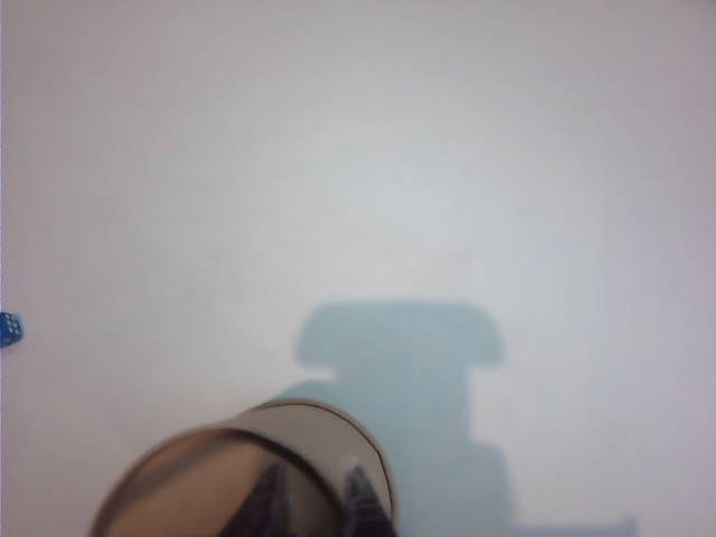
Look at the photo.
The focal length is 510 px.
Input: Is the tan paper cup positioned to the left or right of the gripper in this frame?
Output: left
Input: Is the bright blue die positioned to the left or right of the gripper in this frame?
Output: left
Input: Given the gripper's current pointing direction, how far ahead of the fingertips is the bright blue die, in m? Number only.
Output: 0.103
